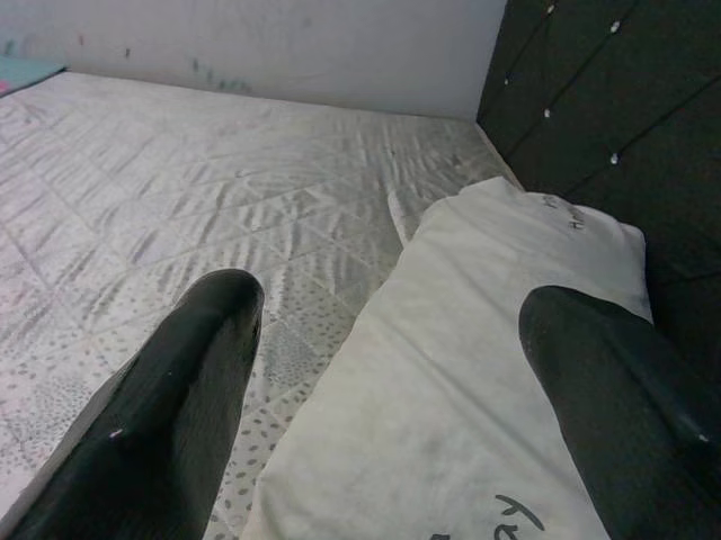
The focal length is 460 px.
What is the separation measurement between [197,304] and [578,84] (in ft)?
3.17

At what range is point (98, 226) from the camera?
0.71 metres

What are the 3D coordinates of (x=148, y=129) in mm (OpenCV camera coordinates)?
(-498, -319, 1037)

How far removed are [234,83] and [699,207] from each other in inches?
47.41

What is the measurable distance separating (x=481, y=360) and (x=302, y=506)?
0.606ft

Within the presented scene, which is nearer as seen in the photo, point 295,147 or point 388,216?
point 388,216

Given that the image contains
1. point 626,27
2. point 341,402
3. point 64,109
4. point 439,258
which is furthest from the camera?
point 64,109

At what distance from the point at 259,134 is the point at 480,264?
0.79 meters

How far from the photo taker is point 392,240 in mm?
812

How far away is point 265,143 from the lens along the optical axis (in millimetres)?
1070

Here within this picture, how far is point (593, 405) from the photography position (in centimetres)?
7.7

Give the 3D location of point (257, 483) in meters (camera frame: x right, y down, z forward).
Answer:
(-0.089, 0.176, 0.374)

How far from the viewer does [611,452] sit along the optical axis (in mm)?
72

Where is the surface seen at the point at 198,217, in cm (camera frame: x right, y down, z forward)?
(-28.5, -8.9, 77.8)

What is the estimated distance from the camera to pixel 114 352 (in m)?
0.53

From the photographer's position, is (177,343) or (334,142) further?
(334,142)

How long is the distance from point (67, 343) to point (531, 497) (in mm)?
512

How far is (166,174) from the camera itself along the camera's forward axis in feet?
2.89

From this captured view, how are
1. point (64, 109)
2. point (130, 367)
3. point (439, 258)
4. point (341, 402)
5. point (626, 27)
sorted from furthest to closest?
1. point (64, 109)
2. point (626, 27)
3. point (439, 258)
4. point (341, 402)
5. point (130, 367)

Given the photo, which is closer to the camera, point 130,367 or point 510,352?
point 130,367

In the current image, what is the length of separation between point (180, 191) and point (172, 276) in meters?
0.26

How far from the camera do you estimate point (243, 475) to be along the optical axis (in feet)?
1.42

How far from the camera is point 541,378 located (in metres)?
0.10
